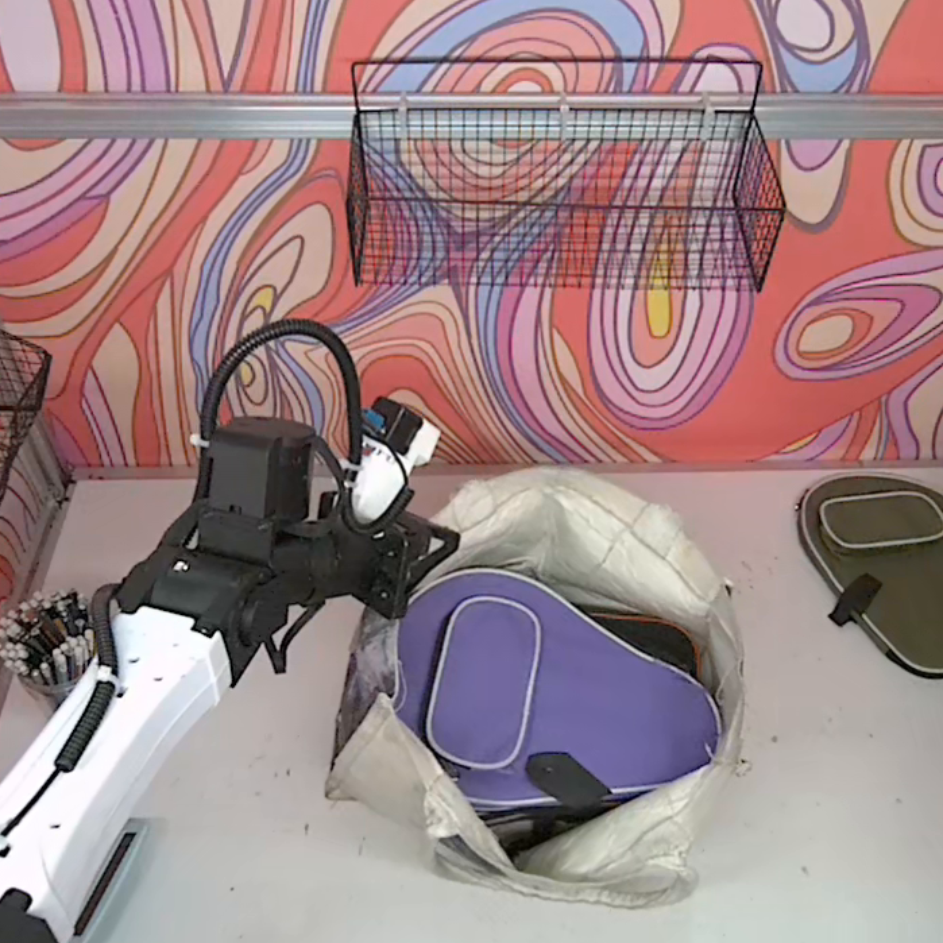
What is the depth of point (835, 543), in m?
1.12
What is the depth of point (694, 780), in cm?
73.6
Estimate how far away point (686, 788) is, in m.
0.73
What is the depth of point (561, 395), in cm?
118.9
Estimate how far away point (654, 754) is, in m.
0.80
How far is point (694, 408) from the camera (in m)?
1.20
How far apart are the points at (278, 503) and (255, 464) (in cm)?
3.3
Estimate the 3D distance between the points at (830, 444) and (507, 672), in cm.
64.8
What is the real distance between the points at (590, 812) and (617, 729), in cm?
7.2
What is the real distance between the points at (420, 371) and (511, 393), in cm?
11.3
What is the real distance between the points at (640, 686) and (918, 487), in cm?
57.7
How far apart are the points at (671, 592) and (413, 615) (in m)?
0.21
